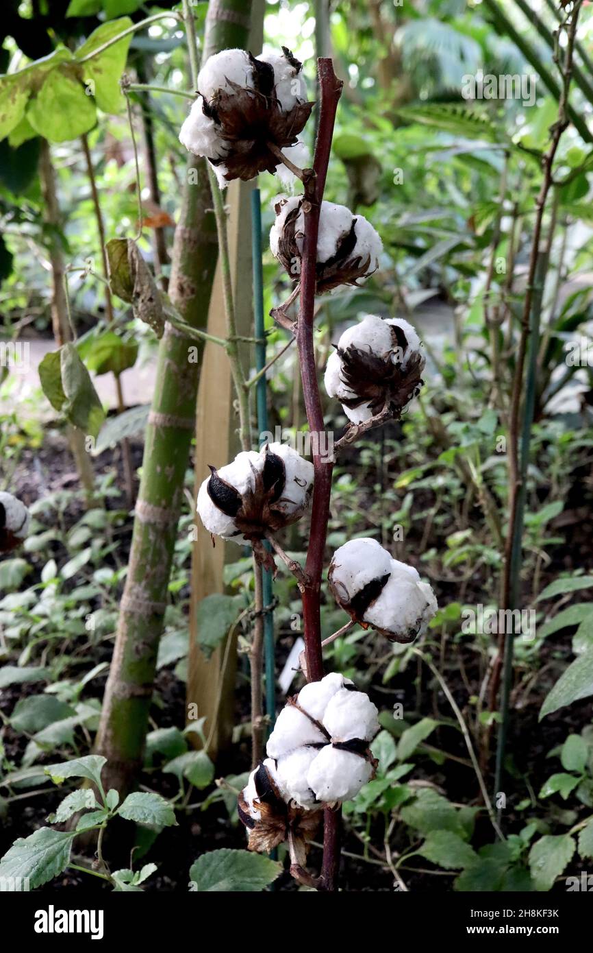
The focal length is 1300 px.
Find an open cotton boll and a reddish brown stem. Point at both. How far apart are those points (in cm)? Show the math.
Open cotton boll: at (402, 608), depth: about 71.6 cm
Reddish brown stem: at (313, 423), depth: about 75.7 cm
Offset in the image plane: about 11.4 cm
Depth offset = 75.7 - 71.6 = 4.1 cm
Straight-line distance = sqrt(offset in the image plane^2 + depth offset^2) = sqrt(11.4^2 + 4.1^2) = 12.1 cm
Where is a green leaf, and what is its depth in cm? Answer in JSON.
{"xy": [233, 872], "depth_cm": 92.1}
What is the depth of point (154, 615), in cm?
123.2
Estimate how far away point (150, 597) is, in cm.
122.7
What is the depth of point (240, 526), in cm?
74.7
